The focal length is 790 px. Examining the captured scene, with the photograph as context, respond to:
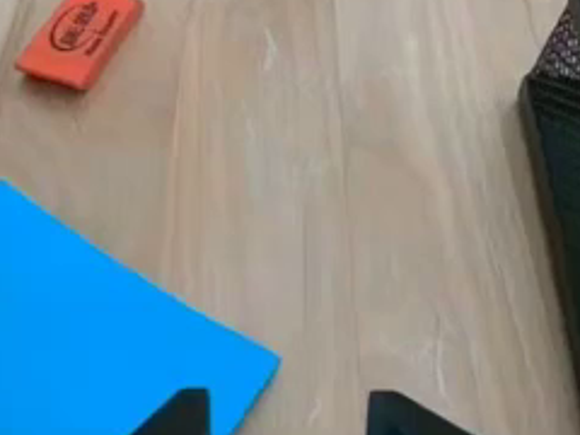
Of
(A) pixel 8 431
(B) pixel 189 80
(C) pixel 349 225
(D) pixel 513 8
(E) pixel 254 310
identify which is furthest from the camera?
(D) pixel 513 8

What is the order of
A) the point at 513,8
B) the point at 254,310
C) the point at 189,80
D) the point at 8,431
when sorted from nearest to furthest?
the point at 8,431 < the point at 254,310 < the point at 189,80 < the point at 513,8

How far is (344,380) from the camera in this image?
17.0cm

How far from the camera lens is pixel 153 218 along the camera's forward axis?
7.51 inches

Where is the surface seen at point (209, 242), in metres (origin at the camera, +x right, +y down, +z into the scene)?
(-0.020, 0.006, 0.189)

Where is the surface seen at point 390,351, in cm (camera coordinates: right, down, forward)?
(2.2, 3.0, 17.7)

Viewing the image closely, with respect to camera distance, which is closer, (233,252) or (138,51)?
(233,252)

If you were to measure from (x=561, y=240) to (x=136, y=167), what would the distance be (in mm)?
108

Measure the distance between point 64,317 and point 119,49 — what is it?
99mm

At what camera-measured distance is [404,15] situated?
0.266 m

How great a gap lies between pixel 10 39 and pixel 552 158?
0.509ft

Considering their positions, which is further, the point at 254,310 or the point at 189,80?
the point at 189,80

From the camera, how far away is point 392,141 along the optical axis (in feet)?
0.736

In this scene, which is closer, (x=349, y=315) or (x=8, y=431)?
(x=8, y=431)

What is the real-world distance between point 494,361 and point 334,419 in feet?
0.137

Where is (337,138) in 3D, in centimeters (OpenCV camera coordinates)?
(1.2, -2.1, 22.1)

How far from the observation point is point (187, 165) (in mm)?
205

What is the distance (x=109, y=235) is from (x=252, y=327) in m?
0.042

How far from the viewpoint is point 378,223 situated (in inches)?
7.97

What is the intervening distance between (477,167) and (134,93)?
0.098 m

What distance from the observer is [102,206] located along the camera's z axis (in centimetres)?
19.0

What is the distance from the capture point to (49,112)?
0.209 metres

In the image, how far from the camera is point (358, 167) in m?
0.215
